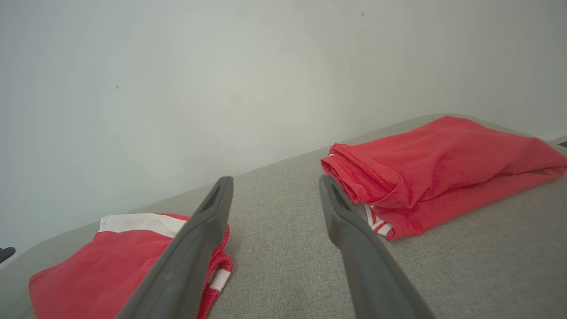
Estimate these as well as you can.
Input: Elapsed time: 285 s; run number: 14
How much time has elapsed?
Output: The elapsed time is 285 seconds.
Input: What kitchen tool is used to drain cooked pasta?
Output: A colander.
Input: Checking: how far is pixel (125, 162) from the red garment located at (443, 168), in centimetres?
Output: around 70 cm
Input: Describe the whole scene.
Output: Two bundles of red cloth with white parts lie on a grey, fabric-like surface, one at the lower left and one at the right. Two dark gripper fingers reach in from the bottom of the view. A plain, pale wall fills the background.
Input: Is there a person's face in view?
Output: No, there isn't.
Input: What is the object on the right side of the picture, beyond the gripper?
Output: It is a folded or bunched-up piece of red cloth with some white trim.
